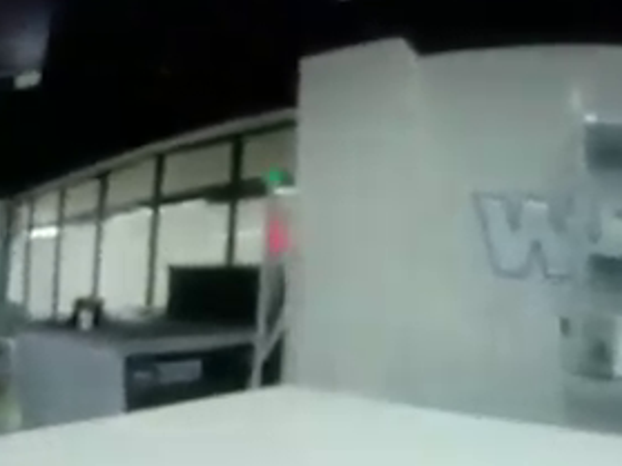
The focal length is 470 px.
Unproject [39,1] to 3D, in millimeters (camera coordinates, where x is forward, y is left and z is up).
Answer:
(430, 293, 285)

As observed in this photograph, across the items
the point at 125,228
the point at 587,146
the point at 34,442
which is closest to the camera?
the point at 34,442

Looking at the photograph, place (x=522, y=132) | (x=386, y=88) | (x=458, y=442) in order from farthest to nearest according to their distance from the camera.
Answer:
(x=386, y=88) > (x=522, y=132) > (x=458, y=442)

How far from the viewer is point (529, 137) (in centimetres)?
245.5

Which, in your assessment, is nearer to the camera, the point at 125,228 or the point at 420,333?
the point at 420,333

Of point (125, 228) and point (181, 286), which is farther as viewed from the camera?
point (125, 228)

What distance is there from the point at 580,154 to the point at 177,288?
106.00 inches

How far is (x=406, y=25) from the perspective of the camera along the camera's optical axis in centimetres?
285.0

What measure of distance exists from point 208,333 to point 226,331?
0.117 metres

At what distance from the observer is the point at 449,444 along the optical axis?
670mm

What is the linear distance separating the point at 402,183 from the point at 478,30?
3.789 ft

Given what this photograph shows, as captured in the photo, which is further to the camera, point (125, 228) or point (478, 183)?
point (125, 228)

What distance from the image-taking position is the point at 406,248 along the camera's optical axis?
262.8 centimetres

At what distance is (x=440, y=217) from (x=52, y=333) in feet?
7.100

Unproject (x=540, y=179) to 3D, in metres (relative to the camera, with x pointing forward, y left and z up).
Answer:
(2.391, -1.252, 0.347)

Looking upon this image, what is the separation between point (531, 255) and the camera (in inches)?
92.84

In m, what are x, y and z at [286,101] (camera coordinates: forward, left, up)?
(3.603, 0.175, 1.036)

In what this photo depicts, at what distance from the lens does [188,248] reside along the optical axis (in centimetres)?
405.2

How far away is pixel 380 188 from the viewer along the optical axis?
107.59 inches

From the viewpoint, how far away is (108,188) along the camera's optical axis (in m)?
4.711

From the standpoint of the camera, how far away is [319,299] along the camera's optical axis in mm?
2767

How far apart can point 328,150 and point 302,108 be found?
0.370m

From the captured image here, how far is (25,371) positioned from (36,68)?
7.857 ft
